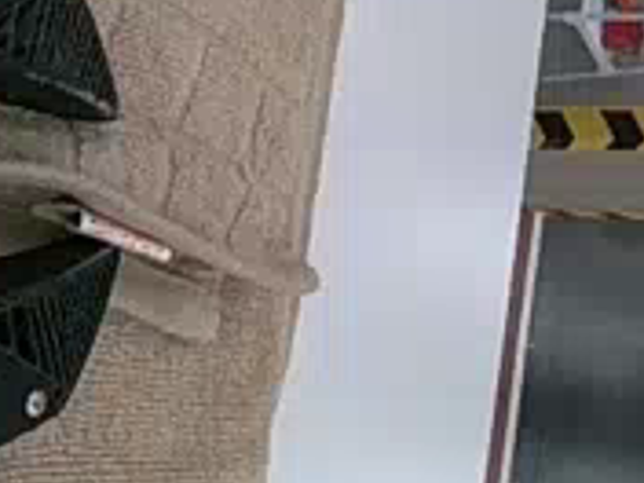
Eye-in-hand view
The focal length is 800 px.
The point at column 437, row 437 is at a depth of 40.1cm.
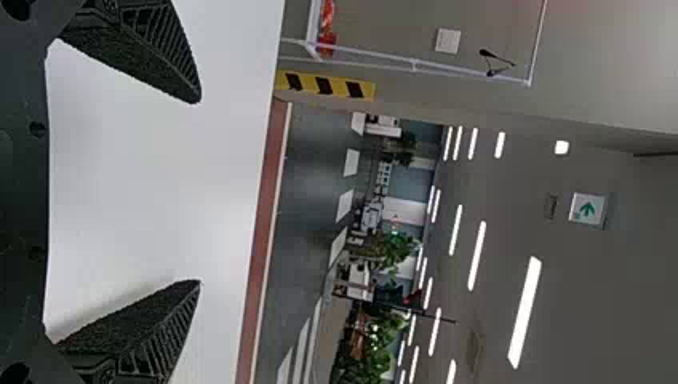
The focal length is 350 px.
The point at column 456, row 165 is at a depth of 988.0cm.
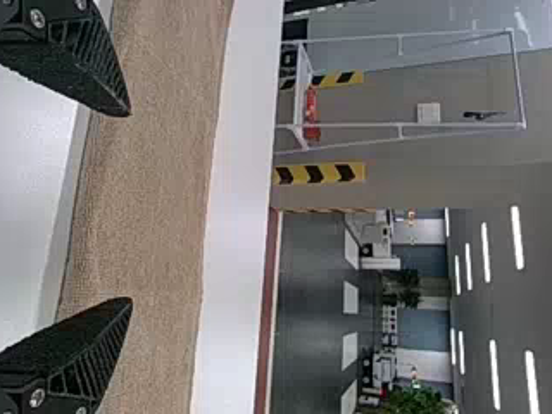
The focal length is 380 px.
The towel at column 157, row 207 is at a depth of 32.2cm.
